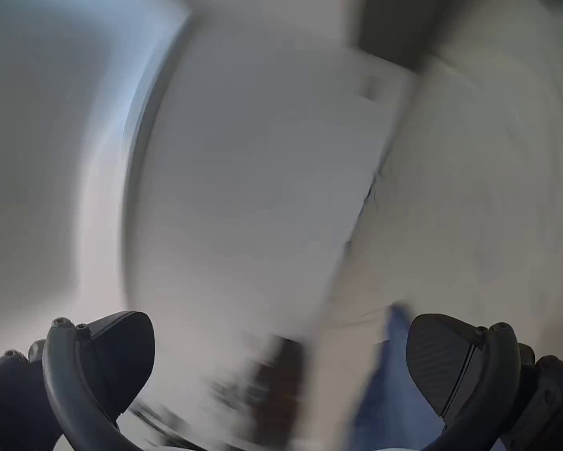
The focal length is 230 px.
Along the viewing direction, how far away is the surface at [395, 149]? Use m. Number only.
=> 1.060
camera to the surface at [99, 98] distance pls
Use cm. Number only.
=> 150.2
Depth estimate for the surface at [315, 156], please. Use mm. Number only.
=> 1438
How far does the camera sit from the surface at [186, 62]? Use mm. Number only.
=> 1487
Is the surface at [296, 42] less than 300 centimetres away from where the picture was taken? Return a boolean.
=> True
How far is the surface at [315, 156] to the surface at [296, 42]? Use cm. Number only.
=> 87.9
